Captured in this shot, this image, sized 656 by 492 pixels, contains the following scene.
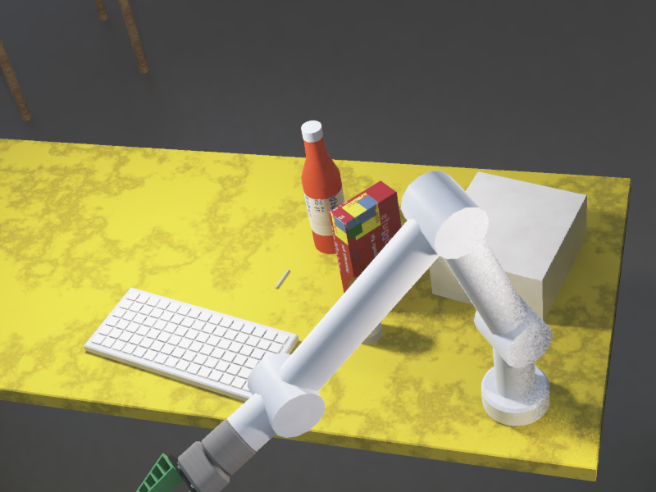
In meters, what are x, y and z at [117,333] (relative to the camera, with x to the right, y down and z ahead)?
(-0.317, 0.132, 1.714)

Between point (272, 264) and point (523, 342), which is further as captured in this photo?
point (272, 264)

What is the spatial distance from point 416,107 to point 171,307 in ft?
5.118

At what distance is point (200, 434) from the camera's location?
2417 mm

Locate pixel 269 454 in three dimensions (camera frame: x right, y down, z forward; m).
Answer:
(-0.121, 0.432, 2.353)

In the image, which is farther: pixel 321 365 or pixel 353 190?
pixel 353 190

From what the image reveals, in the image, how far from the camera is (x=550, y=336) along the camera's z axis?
1421mm

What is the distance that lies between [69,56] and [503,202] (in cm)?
224.2

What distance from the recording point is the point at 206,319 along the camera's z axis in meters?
1.709

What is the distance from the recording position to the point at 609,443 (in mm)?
2256

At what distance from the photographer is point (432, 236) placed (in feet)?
4.011

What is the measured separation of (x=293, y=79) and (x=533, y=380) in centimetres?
198.8

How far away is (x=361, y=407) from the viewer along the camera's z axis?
1567mm

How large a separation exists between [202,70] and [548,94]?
104.0 centimetres

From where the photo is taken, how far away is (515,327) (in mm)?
1395

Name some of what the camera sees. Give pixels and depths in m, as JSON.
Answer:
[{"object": "keyboard", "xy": [187, 342], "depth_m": 1.680}, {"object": "bottle", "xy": [320, 186], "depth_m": 1.703}]

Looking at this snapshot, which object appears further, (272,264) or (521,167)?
(521,167)

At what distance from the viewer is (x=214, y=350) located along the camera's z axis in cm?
166.0
